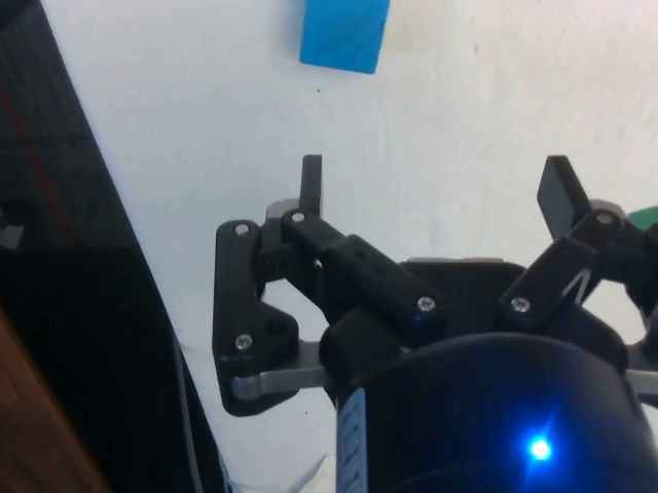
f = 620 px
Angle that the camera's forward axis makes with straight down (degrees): 41°
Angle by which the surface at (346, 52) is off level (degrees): 3°
